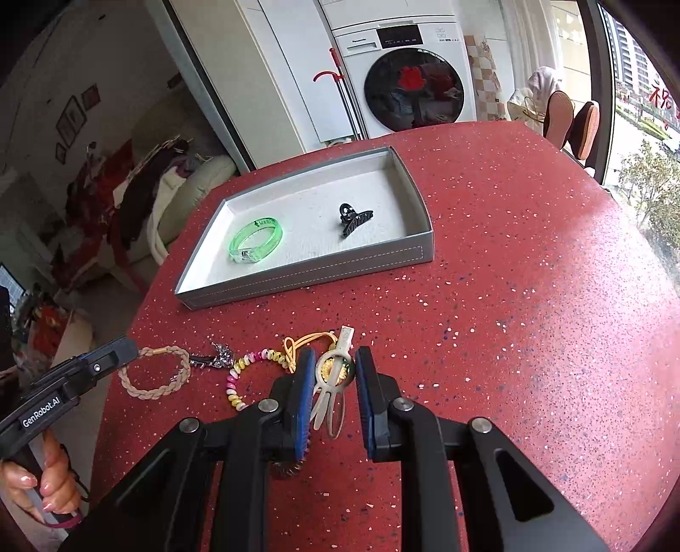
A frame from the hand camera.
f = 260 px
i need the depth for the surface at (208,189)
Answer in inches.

roughly 35.8 inches

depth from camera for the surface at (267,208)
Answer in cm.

roughly 39.0 centimeters

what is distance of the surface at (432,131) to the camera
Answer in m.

roughly 0.415 meters

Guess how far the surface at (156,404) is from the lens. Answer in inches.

roughly 8.9 inches

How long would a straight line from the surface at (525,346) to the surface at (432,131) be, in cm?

roughly 44.2 centimeters

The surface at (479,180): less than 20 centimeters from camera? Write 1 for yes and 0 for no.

0

